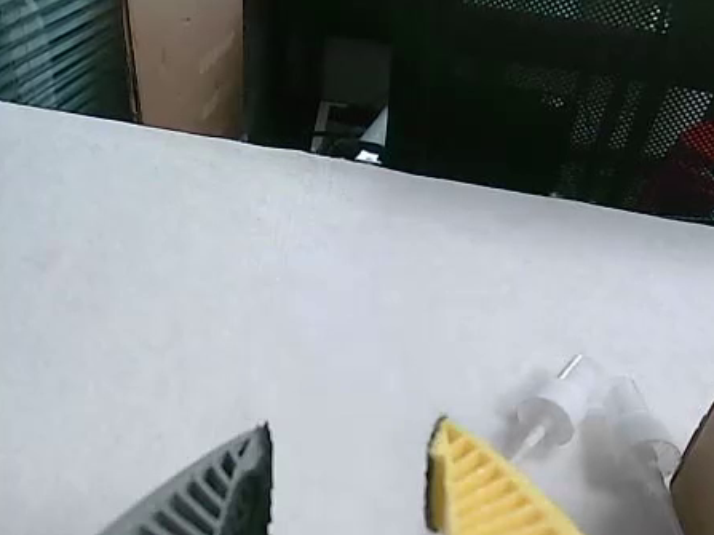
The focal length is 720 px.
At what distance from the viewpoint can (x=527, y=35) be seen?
0.618 metres

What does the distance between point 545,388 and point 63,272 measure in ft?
0.823

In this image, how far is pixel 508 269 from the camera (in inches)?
16.62

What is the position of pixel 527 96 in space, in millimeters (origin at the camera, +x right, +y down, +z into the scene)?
(151, -151, 651)

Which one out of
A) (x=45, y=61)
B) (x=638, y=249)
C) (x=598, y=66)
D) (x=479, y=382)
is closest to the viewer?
(x=479, y=382)

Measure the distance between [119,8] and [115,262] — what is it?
907 mm

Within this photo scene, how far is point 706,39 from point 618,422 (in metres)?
0.393

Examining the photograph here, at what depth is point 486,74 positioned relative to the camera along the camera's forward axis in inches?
25.58

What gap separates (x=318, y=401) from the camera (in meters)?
0.320

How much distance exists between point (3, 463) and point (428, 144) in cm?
52.1

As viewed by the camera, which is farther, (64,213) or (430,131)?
(430,131)

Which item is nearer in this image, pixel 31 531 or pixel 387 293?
pixel 31 531

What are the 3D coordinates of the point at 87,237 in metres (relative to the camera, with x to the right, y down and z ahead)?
(-0.153, -0.017, 0.404)

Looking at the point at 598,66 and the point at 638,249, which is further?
the point at 598,66

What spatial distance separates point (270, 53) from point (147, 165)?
1.472m

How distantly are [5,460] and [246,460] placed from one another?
205 millimetres

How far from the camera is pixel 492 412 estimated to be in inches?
12.83

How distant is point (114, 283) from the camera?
1.222 feet

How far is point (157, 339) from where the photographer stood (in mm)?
342

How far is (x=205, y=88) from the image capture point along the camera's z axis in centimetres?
148.6

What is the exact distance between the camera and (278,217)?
0.442 meters

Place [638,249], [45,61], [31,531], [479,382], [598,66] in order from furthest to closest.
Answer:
[45,61] → [598,66] → [638,249] → [479,382] → [31,531]

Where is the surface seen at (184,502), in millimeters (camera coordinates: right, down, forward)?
(-25, 34, 101)
